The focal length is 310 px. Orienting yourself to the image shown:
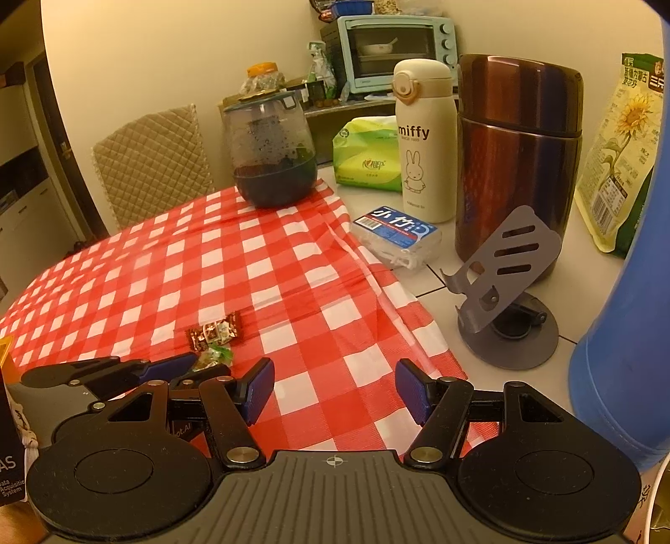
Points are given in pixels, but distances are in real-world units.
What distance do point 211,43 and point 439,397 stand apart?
4.514ft

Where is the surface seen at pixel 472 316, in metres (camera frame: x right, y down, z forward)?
(0.091, 0.019, 0.192)

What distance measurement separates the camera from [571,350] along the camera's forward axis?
0.19 m

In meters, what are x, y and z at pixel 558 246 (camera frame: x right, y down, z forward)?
(0.130, -0.025, 0.147)

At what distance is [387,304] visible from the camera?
9.96 inches

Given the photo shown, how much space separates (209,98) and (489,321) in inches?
51.00

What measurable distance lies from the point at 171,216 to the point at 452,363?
1.683ft

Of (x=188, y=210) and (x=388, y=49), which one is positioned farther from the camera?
(x=388, y=49)

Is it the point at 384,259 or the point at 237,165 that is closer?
the point at 384,259

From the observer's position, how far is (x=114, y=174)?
2.846ft

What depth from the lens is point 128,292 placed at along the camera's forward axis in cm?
33.8

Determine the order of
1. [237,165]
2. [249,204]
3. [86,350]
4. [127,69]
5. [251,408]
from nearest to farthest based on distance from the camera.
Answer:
[251,408], [86,350], [237,165], [249,204], [127,69]

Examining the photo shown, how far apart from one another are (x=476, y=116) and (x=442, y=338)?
17.6cm

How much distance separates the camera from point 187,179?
98.7 cm

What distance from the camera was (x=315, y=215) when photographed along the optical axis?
39.2 centimetres

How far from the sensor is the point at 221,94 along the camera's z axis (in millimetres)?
1019

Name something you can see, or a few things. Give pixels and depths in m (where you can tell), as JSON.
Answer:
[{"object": "yellow tray", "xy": [5, 350]}, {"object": "green candy", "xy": [216, 356]}, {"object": "blue container", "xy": [624, 335]}, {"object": "brown-red candy", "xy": [216, 331], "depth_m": 0.249}]

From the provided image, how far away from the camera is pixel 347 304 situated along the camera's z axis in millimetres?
260
